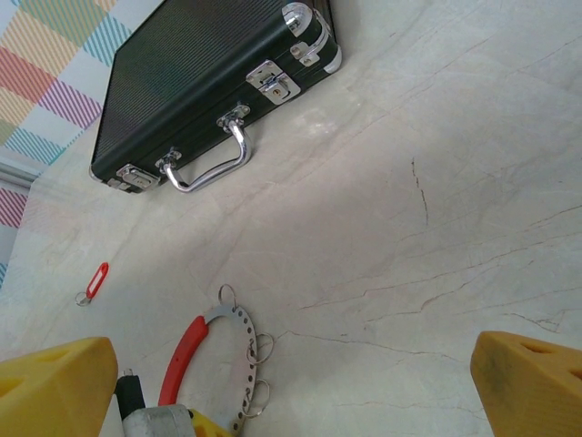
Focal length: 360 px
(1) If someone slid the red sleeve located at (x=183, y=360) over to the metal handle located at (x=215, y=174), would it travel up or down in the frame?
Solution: up
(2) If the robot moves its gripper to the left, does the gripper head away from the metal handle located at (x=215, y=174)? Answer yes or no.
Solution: no
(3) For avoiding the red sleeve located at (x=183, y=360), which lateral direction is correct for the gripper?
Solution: right
